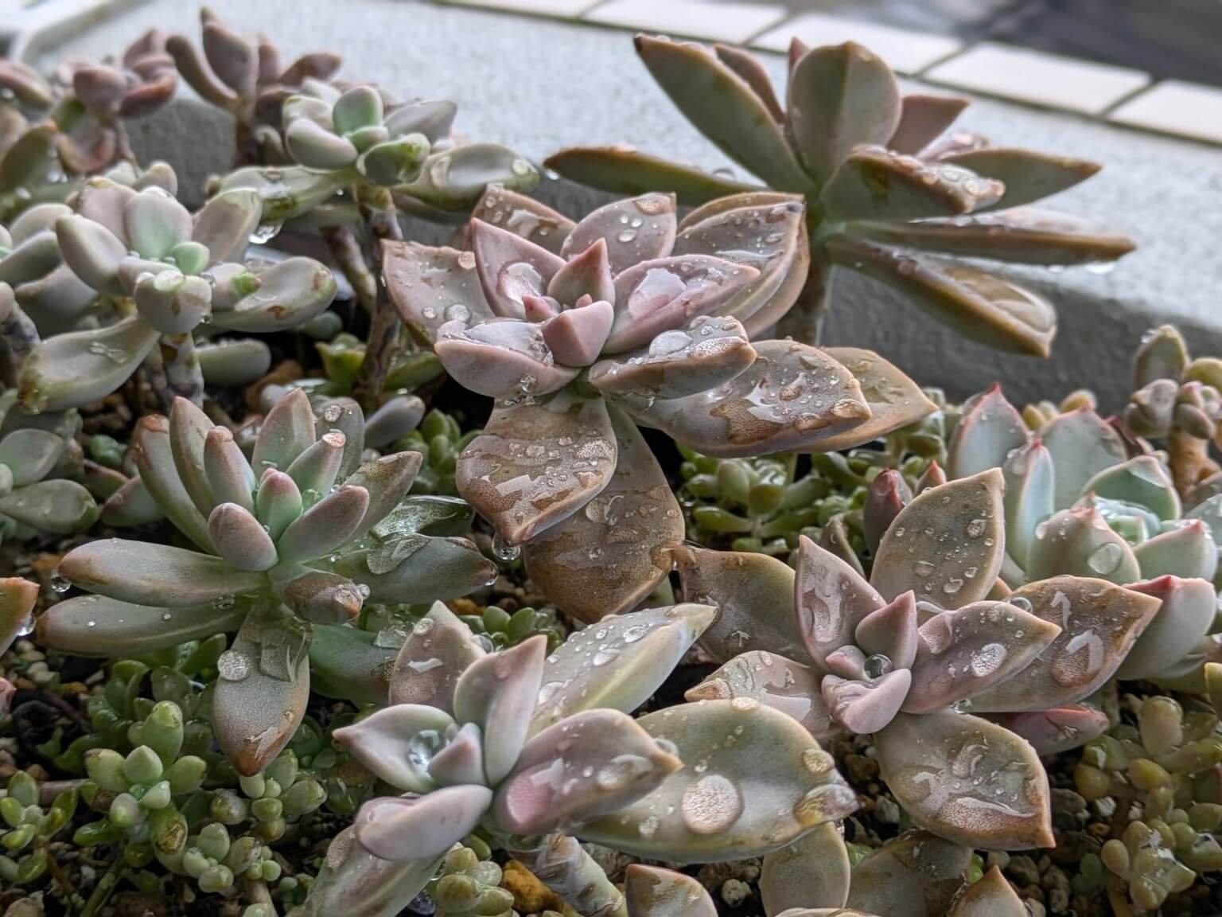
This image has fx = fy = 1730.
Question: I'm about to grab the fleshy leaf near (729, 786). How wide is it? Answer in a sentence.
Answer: That'd be about 0.8 inches.

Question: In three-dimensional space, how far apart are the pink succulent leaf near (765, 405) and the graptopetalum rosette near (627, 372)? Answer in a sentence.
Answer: It comes to 0.8 inches.

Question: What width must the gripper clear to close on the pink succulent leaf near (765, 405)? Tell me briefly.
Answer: Somewhere near 0.6 inches.

